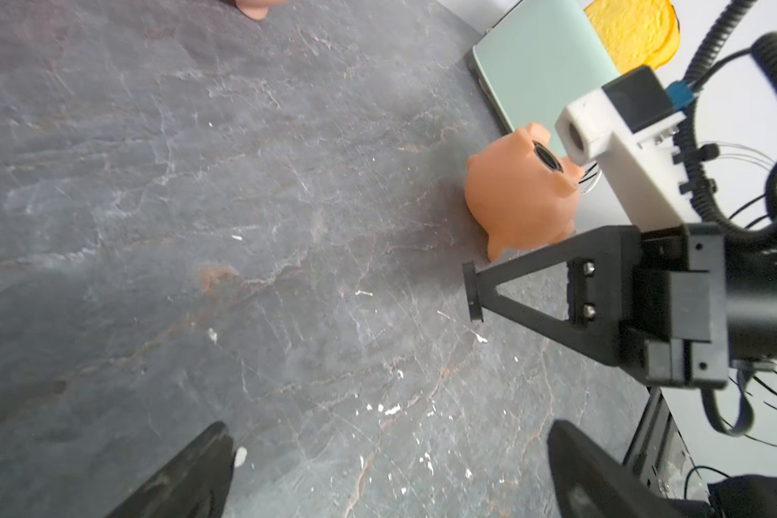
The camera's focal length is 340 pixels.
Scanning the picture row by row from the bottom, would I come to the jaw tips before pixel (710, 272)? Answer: Yes.
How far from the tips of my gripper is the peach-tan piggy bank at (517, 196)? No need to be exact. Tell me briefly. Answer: approx 274 mm
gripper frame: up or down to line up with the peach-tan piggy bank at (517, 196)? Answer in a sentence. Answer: Move the gripper down.
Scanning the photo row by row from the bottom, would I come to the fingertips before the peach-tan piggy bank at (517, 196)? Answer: Yes.
